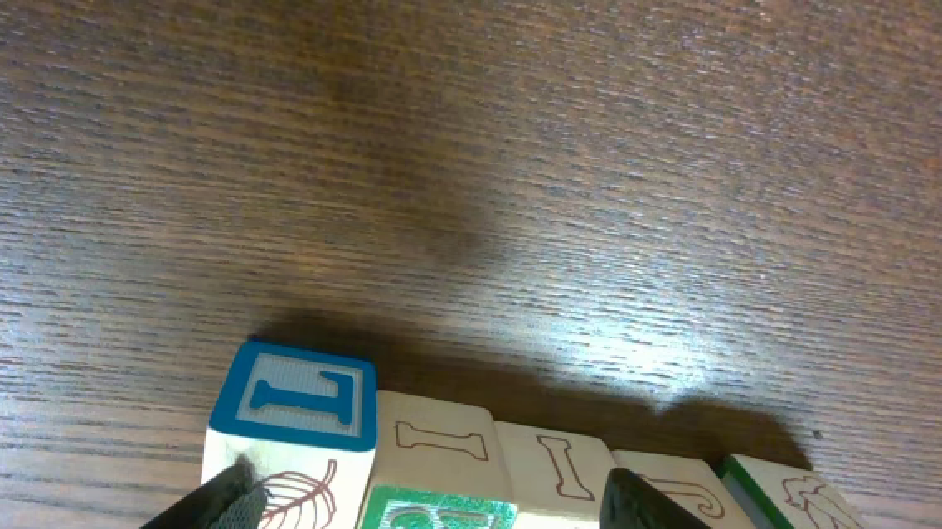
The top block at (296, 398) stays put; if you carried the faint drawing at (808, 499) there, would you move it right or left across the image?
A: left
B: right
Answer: A: left
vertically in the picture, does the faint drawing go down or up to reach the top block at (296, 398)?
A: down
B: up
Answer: B: up
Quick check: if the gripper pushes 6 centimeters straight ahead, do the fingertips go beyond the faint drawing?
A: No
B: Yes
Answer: B: Yes
